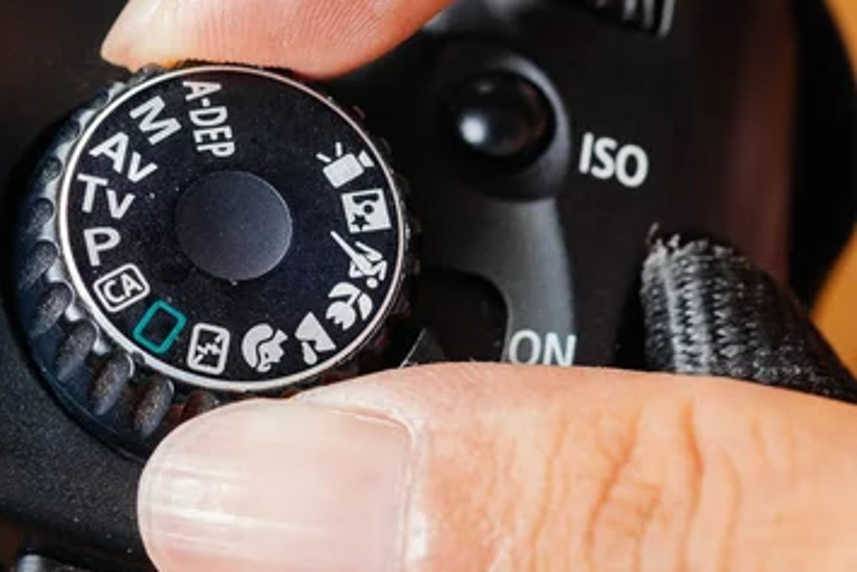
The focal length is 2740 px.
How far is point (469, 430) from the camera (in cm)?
14.1
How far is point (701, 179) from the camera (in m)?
0.166
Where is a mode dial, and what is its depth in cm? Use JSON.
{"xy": [206, 249], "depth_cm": 14.9}
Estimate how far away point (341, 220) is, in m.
0.150
